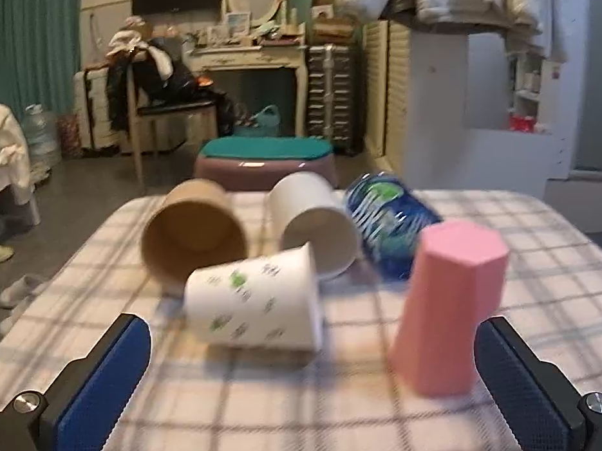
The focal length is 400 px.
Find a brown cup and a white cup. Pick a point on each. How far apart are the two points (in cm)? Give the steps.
Brown cup: at (195, 228), depth ≈ 36.9 cm
White cup: at (306, 211), depth ≈ 32.2 cm
Offset across the image ≈ 10.8 cm
Depth offset = 36.9 - 32.2 = 4.7 cm
Total distance = sqrt(offset across the image^2 + depth offset^2) = sqrt(10.8^2 + 4.7^2) = 11.8 cm
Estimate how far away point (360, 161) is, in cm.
243.1
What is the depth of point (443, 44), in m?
1.19
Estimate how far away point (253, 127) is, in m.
2.10
